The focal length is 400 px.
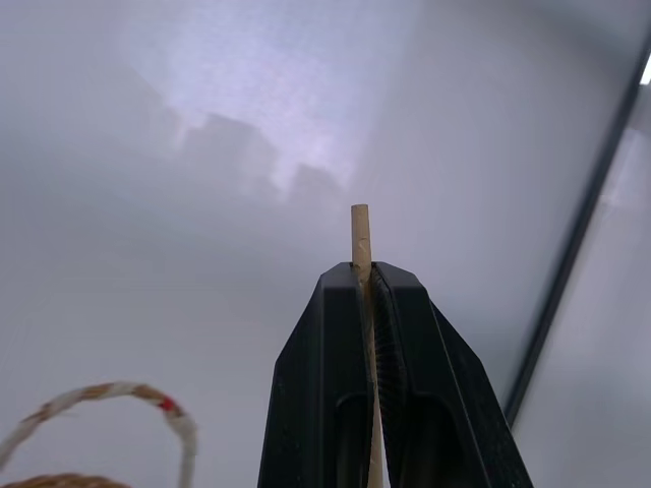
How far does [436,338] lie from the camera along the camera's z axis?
0.069 meters

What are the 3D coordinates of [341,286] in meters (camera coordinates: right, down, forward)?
(0.003, 0.008, 0.080)

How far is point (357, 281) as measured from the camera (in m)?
0.084

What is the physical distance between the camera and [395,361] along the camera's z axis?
0.225 ft

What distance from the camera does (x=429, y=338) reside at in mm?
69

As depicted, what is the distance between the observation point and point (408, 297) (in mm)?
77

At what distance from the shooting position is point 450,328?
0.072 metres

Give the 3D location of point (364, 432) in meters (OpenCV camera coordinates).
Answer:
(0.006, 0.029, 0.062)

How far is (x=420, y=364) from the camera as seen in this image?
6.5 centimetres

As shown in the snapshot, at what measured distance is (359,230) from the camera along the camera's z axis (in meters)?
0.104

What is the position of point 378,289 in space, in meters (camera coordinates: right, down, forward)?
(0.011, 0.009, 0.086)

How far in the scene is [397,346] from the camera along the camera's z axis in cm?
6.8
